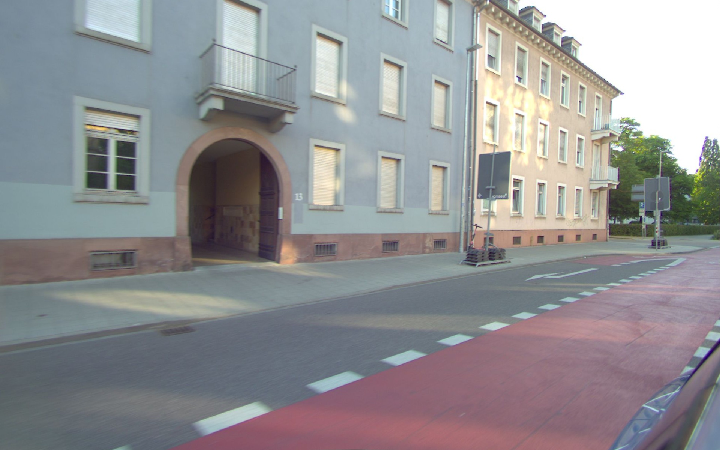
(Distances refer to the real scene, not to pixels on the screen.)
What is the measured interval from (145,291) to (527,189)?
1925 centimetres

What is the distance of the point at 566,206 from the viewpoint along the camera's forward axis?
23.9 meters

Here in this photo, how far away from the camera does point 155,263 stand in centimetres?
880

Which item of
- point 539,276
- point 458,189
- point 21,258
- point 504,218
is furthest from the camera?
point 504,218

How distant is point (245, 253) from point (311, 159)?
4.04m

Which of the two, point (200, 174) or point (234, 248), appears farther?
point (200, 174)

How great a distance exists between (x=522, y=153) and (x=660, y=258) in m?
7.73

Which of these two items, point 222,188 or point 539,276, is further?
point 222,188

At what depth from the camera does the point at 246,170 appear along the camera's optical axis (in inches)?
532

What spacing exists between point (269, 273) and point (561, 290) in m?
6.85

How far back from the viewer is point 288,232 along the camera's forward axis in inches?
437

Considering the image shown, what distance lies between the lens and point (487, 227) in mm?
16294

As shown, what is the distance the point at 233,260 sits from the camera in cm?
1094

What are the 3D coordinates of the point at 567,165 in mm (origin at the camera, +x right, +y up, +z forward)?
(13610, 3416, 23805)

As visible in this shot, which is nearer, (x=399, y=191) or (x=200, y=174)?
(x=399, y=191)

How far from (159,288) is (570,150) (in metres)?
25.0

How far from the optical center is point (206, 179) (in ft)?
56.6

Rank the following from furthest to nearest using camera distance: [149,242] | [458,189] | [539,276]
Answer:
[458,189], [539,276], [149,242]

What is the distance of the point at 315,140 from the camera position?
11.6 metres

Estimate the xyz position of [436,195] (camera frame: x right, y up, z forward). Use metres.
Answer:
(3.47, 1.04, 15.82)

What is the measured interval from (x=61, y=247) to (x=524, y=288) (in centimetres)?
1007

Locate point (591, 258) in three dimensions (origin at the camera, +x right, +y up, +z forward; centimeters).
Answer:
(994, -153, 1564)

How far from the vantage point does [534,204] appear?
21.2 meters
